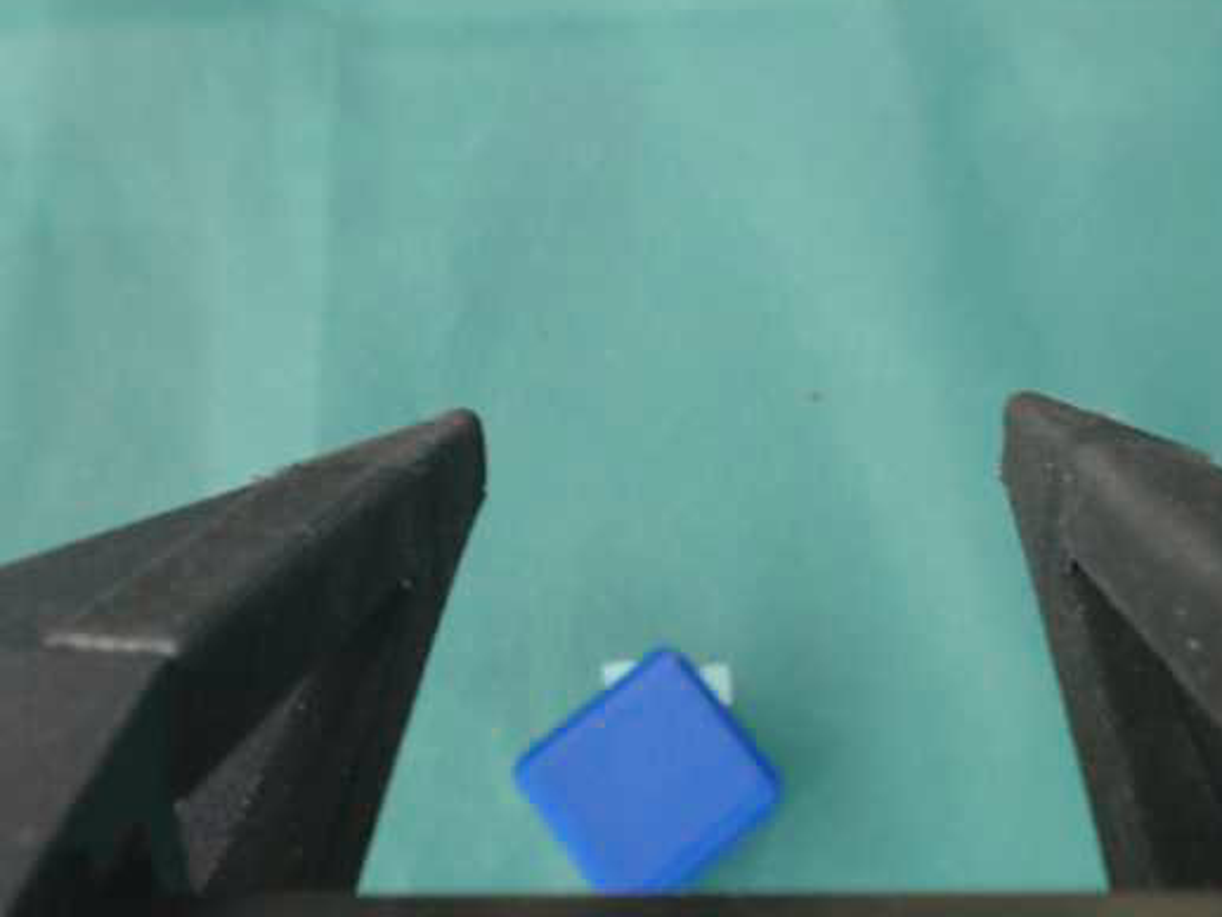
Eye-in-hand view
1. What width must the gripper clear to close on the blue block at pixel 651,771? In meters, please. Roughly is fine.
Approximately 0.04 meters.
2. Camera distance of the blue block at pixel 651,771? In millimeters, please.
Estimated at 276 millimeters.
